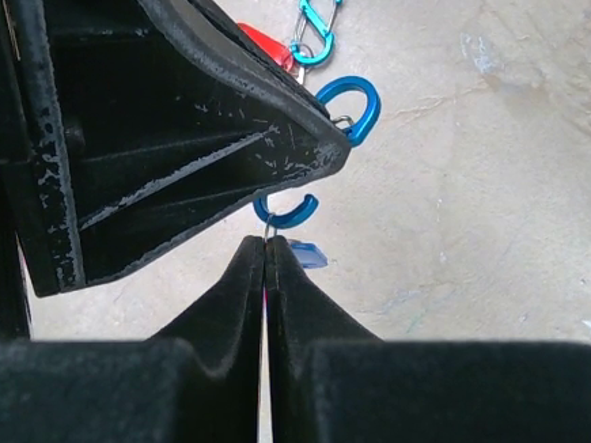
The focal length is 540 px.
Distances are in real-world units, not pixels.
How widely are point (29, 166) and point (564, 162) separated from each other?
0.255 m

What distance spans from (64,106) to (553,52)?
0.853ft

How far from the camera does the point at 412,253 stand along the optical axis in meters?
0.270

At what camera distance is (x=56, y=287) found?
0.362 ft

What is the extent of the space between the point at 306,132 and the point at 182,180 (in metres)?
0.033

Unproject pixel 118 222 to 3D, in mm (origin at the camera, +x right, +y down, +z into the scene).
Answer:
(-40, 0, 120)

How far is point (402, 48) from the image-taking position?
284 mm

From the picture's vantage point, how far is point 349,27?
29.0 centimetres

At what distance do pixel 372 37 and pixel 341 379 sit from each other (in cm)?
27.9

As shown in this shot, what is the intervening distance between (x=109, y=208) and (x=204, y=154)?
0.024m

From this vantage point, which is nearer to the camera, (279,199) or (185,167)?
(185,167)

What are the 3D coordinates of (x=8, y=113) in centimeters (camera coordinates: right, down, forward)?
(-3.7, -1.4, 6.6)

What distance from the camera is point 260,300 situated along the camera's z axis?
0.099 m

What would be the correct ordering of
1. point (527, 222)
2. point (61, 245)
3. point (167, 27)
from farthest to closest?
point (527, 222), point (61, 245), point (167, 27)

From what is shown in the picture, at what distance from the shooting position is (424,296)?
26.7cm

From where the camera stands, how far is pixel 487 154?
272 mm

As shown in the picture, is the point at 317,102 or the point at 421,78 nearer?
the point at 317,102

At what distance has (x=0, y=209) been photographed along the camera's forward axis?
99 mm

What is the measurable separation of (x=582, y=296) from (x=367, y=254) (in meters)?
0.101

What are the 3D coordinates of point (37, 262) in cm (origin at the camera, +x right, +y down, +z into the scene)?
(-5.0, 0.8, 10.2)

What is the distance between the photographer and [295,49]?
28.7 cm

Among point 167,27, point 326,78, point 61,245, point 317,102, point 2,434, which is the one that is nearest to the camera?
point 2,434

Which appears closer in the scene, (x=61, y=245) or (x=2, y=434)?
(x=2, y=434)
